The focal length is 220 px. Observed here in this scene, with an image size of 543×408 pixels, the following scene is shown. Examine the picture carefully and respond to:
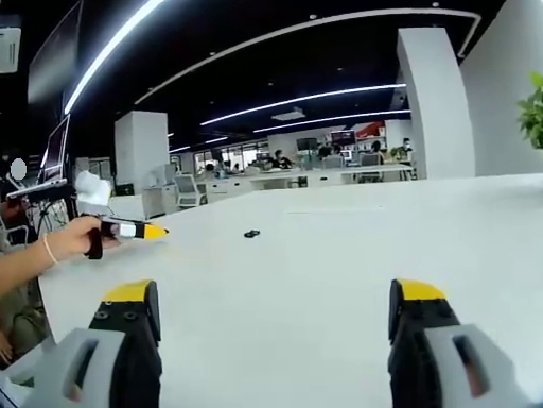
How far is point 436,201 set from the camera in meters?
0.503

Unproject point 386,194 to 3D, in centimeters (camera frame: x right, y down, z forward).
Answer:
(39.6, -2.6, 69.8)

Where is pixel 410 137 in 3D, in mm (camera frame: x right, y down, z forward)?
(3287, -1509, 4351)

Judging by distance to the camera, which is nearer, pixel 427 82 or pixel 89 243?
pixel 89 243

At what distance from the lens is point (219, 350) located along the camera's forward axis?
152mm

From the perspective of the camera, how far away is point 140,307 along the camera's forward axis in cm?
7.9

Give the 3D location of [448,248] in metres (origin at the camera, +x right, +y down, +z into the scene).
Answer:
(0.262, 0.072, 0.252)

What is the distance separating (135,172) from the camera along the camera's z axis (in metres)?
4.114

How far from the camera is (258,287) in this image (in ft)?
0.815

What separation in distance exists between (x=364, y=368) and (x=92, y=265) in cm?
42.9

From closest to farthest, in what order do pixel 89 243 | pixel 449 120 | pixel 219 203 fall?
pixel 89 243
pixel 219 203
pixel 449 120

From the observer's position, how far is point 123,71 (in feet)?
8.595

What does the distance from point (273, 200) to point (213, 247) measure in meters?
0.506

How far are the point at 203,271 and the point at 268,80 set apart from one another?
4.416m

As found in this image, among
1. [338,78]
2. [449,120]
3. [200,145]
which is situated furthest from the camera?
[200,145]

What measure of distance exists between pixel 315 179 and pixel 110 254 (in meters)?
2.459

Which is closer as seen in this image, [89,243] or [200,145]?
[89,243]

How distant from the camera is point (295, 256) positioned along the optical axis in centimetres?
32.2

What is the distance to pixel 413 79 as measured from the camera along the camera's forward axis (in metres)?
2.032

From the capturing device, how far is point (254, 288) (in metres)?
0.246

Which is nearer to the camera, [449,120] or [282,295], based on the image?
[282,295]

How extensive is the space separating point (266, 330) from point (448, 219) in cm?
41.9

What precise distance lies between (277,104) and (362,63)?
83.80 inches
